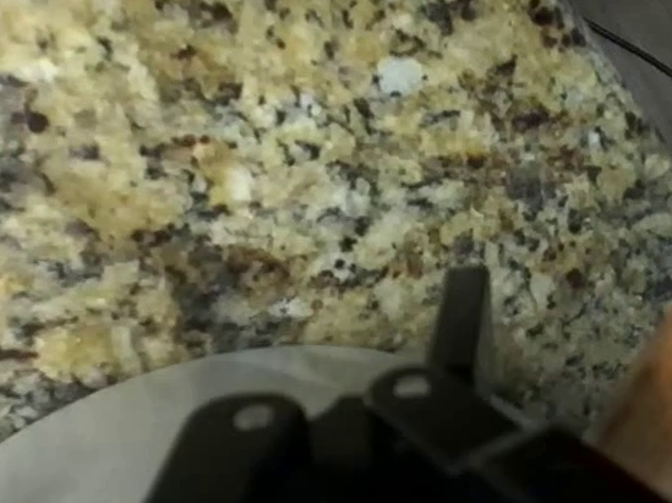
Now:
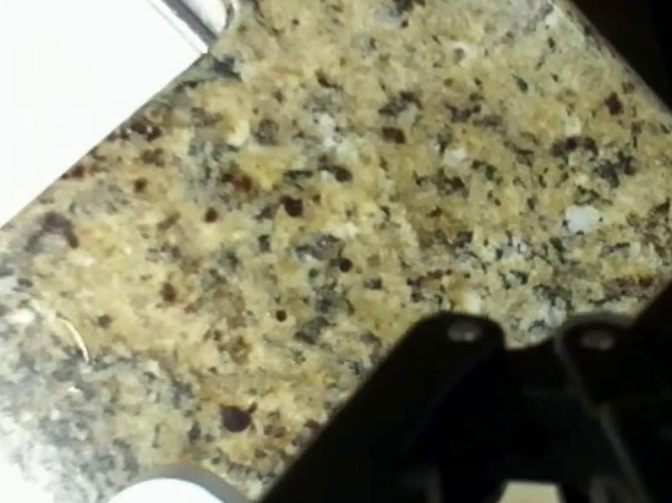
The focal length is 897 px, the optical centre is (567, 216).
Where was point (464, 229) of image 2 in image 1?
[229, 80]
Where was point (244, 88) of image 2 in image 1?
out of view
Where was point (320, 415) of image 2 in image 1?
[3, 336]
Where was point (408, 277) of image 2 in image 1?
[141, 144]
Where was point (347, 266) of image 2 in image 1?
[40, 124]
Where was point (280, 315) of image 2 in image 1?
out of view
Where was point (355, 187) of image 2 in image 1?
[53, 5]
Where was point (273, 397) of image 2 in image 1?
out of view
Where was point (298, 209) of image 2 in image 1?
out of view
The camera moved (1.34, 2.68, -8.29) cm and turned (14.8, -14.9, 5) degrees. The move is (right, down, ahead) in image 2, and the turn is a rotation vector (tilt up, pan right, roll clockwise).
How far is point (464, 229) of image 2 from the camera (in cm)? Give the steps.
In image 1: (229, 80)
Lens distortion: small
Corrected for the turn = (229, 80) rotated by (-14.8, 14.9, -5) degrees = (478, 334)
Shift in y = 334 - 229 = 105 px
Pixels from centre = 334 - 216 = 118 px
Depth = (focal length * move down - pixels from centre * move ahead) / shift = (897 * 2.68 - 118 * (-8.29)) / 105 = (2403.96 - (-978.22)) / 105 = 3382.18 / 105 = 32.2 cm
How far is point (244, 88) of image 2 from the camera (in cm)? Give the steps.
In image 1: out of view, so can't triangulate
Depth ~ 30.6 cm
